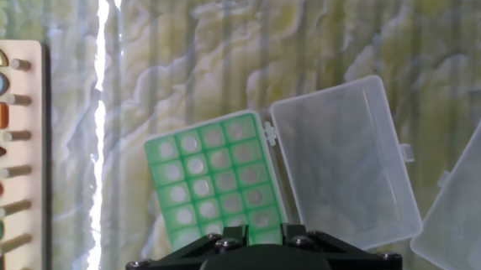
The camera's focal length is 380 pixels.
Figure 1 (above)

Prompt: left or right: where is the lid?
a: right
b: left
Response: a

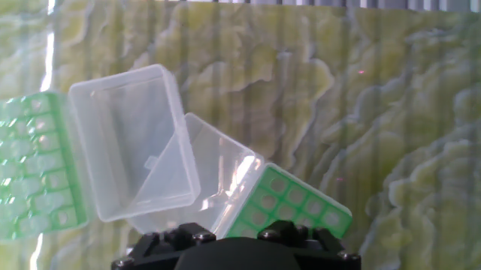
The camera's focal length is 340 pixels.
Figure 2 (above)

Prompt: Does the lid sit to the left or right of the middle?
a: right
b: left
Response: b

